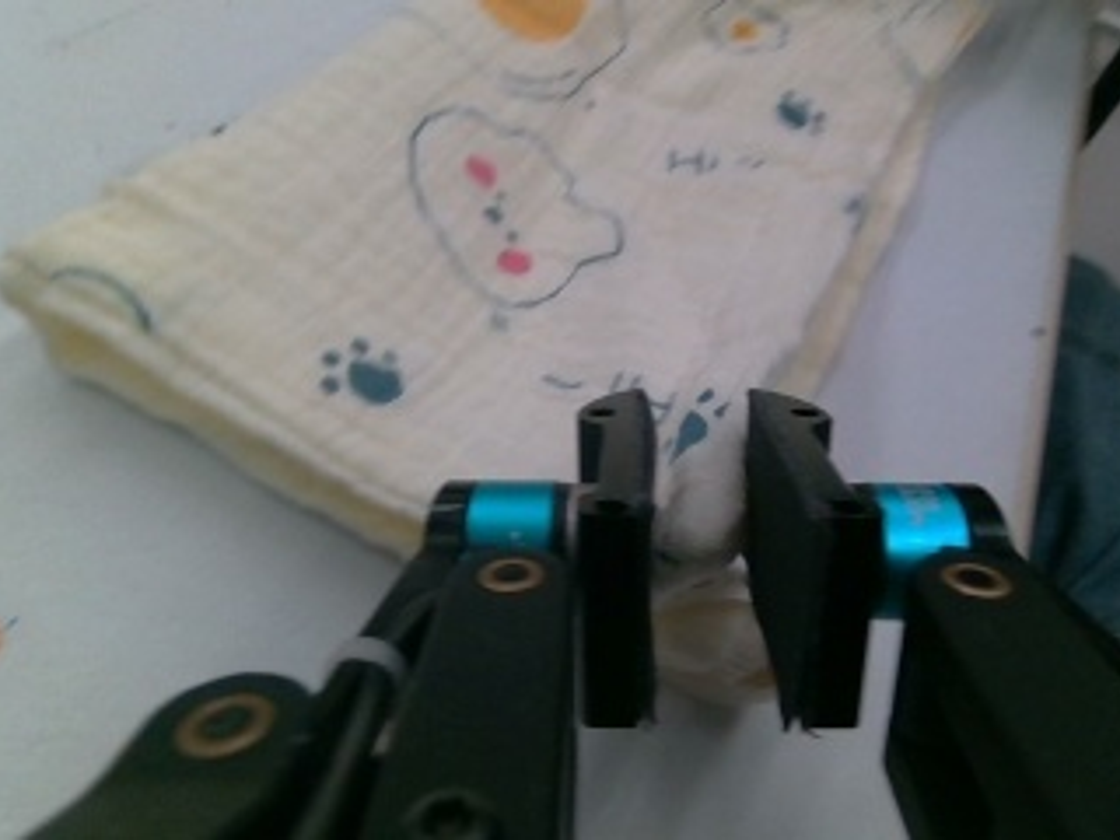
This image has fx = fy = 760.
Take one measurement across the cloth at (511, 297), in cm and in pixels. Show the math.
True size ≈ 17.4 cm
Endpoints: (5, 297), (855, 297)
Size in the image = 855 - 5 = 850 px
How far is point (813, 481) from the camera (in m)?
0.08
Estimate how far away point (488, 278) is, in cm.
16.5
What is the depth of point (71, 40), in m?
0.20
